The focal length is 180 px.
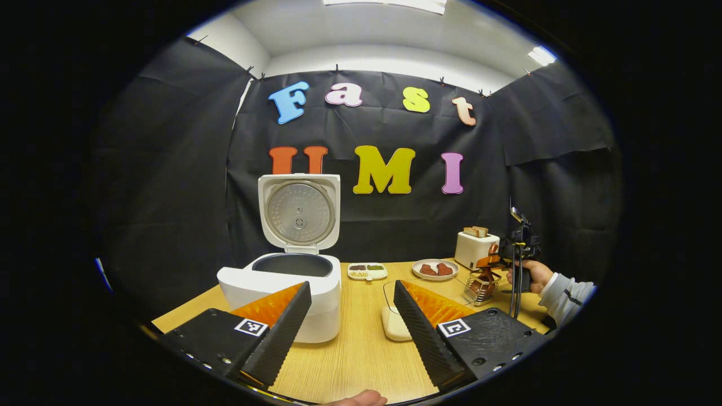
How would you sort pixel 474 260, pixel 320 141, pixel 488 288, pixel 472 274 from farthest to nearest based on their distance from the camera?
pixel 320 141 → pixel 474 260 → pixel 472 274 → pixel 488 288

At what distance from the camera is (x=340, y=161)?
913mm

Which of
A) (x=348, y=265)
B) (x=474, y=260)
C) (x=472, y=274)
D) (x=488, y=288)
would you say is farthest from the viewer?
(x=348, y=265)

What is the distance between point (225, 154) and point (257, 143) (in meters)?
0.204

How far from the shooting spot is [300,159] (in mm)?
890

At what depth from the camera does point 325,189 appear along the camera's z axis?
0.462m

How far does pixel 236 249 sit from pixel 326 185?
2.714 feet

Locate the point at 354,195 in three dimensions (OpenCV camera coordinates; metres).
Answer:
(-0.030, -0.065, 0.948)

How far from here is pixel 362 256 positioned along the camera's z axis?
0.958 meters

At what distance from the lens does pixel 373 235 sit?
3.154ft

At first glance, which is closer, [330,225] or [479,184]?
[330,225]

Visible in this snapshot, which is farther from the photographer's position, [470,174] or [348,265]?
[470,174]

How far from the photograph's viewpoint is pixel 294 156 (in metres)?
0.885

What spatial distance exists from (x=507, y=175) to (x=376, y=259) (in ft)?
3.673

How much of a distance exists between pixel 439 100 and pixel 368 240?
44.52 inches

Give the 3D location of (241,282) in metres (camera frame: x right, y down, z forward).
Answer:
(-0.185, 0.135, 0.213)

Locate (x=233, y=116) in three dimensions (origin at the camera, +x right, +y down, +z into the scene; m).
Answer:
(-0.754, -0.609, 0.748)

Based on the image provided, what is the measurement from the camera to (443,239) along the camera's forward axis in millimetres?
979

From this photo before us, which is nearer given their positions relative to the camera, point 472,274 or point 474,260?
point 472,274

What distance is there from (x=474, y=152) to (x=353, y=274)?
42.98 inches

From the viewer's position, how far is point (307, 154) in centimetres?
89.1

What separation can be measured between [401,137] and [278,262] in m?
0.907

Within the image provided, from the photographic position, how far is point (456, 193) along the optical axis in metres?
0.970
